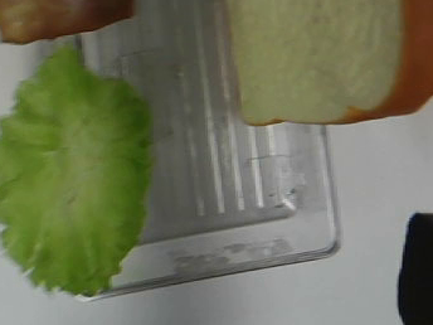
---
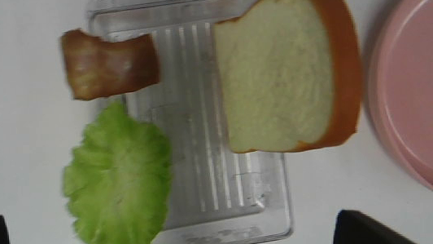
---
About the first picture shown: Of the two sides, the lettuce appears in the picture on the left.
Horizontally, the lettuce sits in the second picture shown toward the left.
